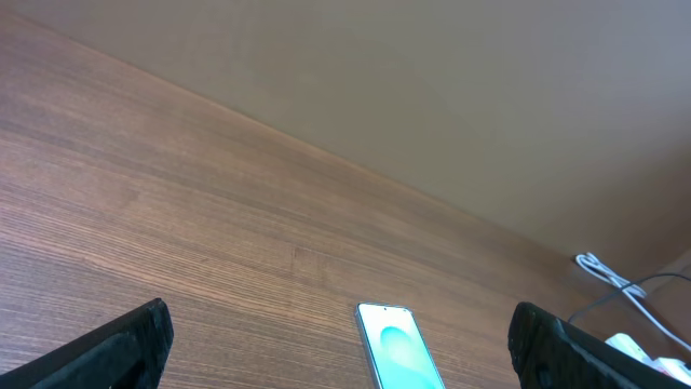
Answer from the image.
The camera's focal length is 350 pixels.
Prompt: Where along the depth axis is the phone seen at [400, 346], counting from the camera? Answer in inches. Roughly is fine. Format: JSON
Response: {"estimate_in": 13}

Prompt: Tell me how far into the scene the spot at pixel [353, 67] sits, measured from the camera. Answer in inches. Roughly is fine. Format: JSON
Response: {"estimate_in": 22}

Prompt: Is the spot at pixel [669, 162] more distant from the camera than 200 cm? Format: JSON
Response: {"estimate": false}

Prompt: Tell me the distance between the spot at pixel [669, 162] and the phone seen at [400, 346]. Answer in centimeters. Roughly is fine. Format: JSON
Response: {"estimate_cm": 75}

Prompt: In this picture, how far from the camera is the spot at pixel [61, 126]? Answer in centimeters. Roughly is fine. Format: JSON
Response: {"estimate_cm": 35}

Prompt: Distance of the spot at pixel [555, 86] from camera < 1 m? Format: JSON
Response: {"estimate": true}

